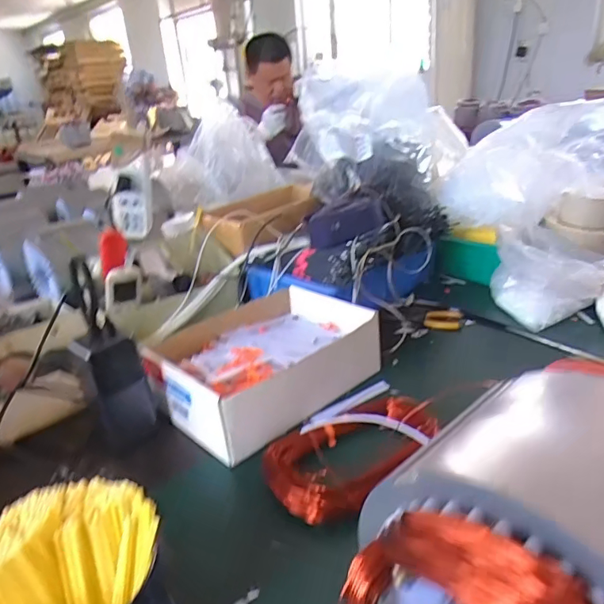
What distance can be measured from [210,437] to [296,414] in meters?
0.097

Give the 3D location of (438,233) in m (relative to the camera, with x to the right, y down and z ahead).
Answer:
(0.231, -0.116, 0.838)

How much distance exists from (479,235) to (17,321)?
2.557ft

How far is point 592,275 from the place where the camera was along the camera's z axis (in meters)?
0.696

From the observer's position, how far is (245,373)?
559 millimetres

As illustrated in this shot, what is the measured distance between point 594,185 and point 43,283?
3.100 feet

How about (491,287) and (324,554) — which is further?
(491,287)

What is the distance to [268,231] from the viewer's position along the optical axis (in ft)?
2.838

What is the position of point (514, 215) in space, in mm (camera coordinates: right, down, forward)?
(361, -146, 839)

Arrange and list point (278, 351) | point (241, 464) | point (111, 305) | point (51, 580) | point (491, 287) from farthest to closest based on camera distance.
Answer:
point (491, 287)
point (111, 305)
point (278, 351)
point (241, 464)
point (51, 580)

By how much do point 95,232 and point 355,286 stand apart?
51.9 cm

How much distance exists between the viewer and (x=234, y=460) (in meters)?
0.500

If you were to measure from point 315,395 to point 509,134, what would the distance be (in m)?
0.554

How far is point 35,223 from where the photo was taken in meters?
1.126

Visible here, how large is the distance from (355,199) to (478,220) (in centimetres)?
22.0

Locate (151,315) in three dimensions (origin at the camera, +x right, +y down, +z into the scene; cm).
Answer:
(-22.8, 2.0, 74.9)

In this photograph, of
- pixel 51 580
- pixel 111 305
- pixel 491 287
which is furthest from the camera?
pixel 491 287

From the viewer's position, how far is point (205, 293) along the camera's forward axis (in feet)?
2.550

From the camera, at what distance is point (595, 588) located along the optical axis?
16.3 centimetres

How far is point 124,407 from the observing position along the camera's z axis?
0.539 m

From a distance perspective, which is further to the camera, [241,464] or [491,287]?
[491,287]

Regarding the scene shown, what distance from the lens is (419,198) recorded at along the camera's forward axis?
0.902 meters
